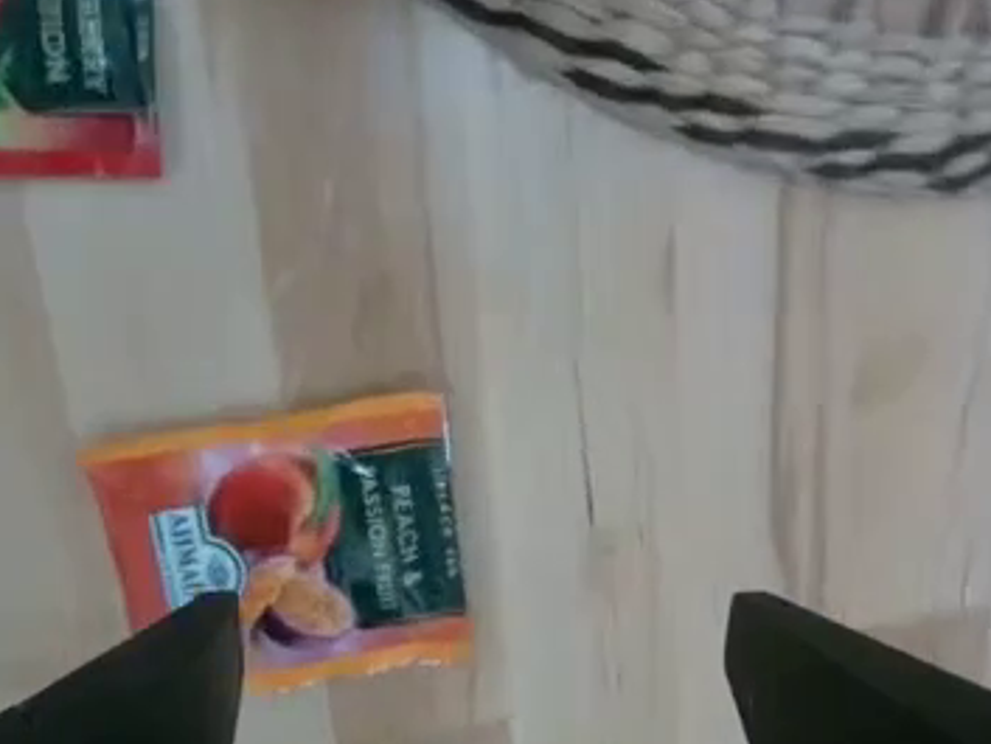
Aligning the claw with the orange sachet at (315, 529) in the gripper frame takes 29mm left and 28mm down.
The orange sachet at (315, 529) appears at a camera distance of 200mm.
